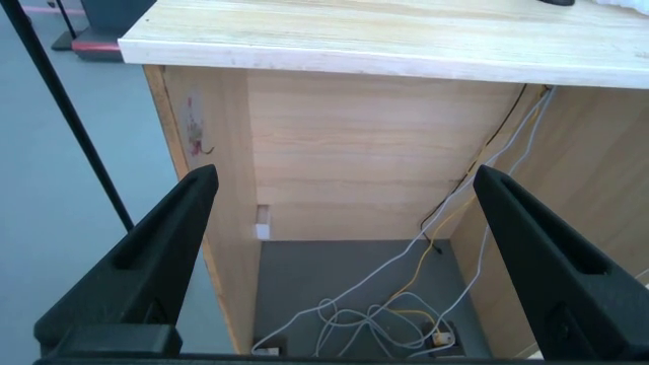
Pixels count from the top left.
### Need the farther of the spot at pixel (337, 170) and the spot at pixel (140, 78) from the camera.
spot at pixel (140, 78)

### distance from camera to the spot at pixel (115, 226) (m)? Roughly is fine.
1.27

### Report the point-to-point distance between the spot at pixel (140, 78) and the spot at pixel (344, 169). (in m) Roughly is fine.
1.54

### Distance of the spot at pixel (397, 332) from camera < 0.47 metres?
no

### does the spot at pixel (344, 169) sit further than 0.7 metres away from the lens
yes

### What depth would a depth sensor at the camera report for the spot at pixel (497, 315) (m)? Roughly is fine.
1.07

